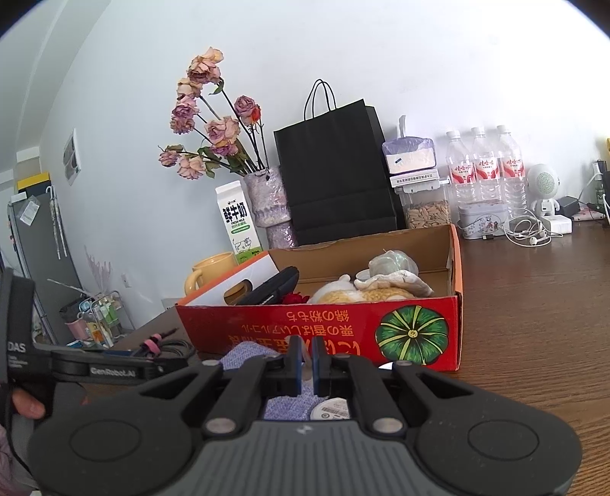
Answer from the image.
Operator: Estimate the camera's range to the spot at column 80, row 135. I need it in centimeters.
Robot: 130.4 centimeters
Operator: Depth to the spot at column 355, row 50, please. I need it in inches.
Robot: 21.7 inches
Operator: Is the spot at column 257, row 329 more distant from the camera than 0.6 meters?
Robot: no
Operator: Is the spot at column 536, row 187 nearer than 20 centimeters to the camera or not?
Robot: no
